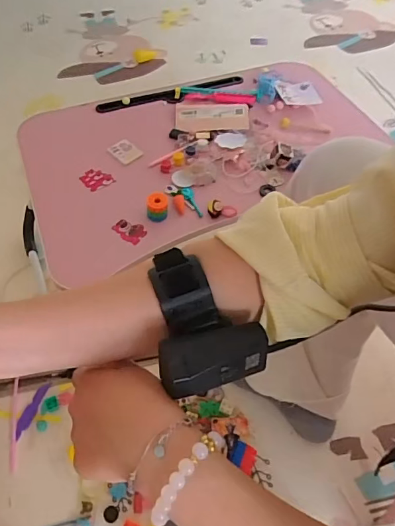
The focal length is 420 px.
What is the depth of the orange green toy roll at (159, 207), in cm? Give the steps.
Opposite edges: (157, 192), (157, 222)
Actual size ≈ 4.3 cm
Size in the image = 222 - 192 = 30 px
Distance from the camera = focal length * actual size / size in the image = 420 * 4.3 / 30 = 60.2 cm
